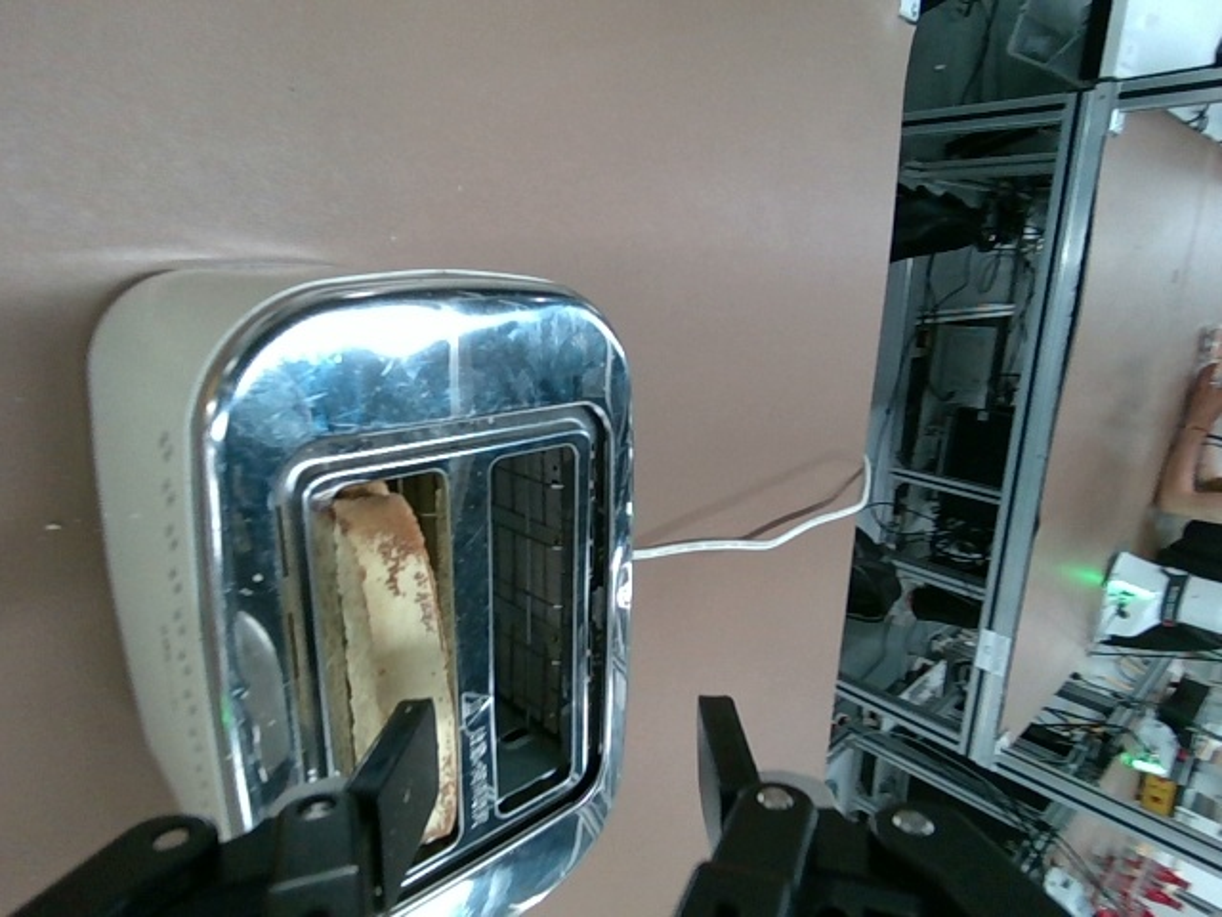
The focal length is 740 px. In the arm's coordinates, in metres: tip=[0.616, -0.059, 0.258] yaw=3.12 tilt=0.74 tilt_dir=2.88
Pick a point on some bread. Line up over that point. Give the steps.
Bread: pixel (388, 654)
Where the gripper would land: (419, 623)
Gap right in the image ≈ -0.010 m
Gap up in the image ≈ -0.007 m
Image right, in the arm's axes = (cos(yaw), sin(yaw)) = (cos(3.12), sin(3.12)) = (-1.000, 0.022)
Image up, in the arm's axes = (-sin(yaw), cos(yaw)) = (-0.022, -1.000)
Move = gap right * image right + gap up * image up = -0.010 * (-1.000, 0.022) + (-0.007) * (-0.022, -1.000) = (0.010, 0.007) m
Goal = tip + move = (0.616, -0.059) + (0.010, 0.007) = (0.626, -0.052) m
Distance to move = sqrt(0.010^2 + 0.007^2) = 0.012 m
Lined up before the move (within 0.02 m)? 0.012 < 0.02, so yes
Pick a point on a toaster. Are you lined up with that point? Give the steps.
Toaster: pixel (260, 396)
Where the gripper would land: (419, 623)
Gap right in the image ≈ -0.030 m
Gap up in the image ≈ 0.068 m
Image right, in the arm's axes = (cos(yaw), sin(yaw)) = (cos(3.12), sin(3.12)) = (-1.000, 0.022)
Image up, in the arm's axes = (-sin(yaw), cos(yaw)) = (-0.022, -1.000)
Move = gap right * image right + gap up * image up = -0.030 * (-1.000, 0.022) + 0.068 * (-0.022, -1.000) = (0.029, -0.069) m
Goal = tip + move = (0.616, -0.059) + (0.029, -0.069) = (0.645, -0.128) m
Distance to move = sqrt(0.029^2 + (-0.069)^2) = 0.075 m
Lined up (within 0.02 m)? 0.075 >= 0.02, so no
